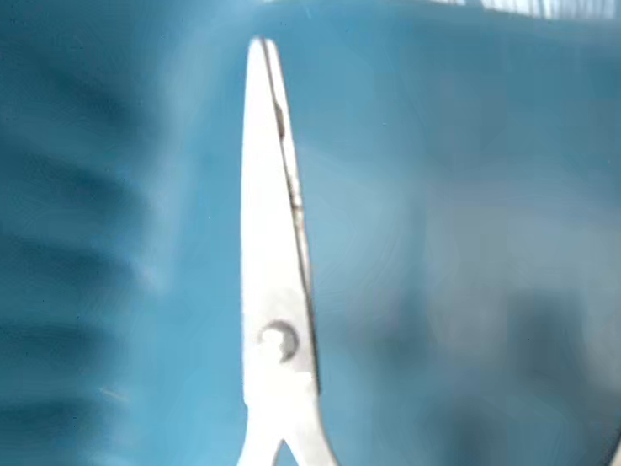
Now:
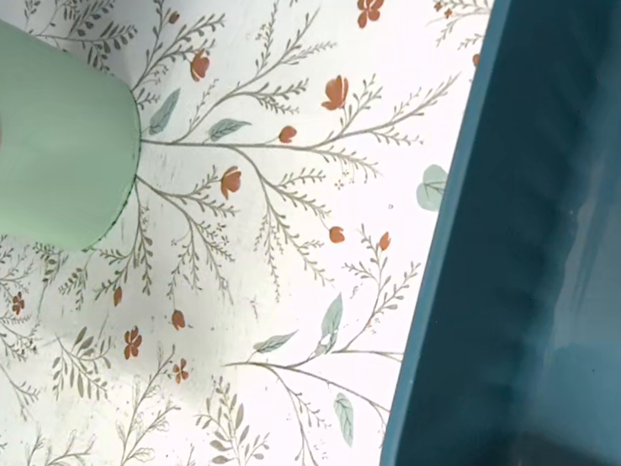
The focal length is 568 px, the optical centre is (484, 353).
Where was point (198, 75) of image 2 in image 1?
out of view
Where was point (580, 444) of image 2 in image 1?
out of view
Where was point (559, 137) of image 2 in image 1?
[44, 310]
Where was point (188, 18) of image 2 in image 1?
out of view
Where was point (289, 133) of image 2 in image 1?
out of view
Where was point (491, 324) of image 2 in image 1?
out of view
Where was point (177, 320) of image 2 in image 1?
out of view
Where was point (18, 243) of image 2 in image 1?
out of view
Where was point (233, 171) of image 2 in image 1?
out of view
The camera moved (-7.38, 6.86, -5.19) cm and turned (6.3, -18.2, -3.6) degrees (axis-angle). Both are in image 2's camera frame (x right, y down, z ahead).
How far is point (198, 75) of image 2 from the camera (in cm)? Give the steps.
In image 1: out of view, so can't triangulate
Depth ~ 31.0 cm
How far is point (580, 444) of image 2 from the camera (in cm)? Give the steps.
In image 1: out of view, so can't triangulate
Depth ~ 19.9 cm
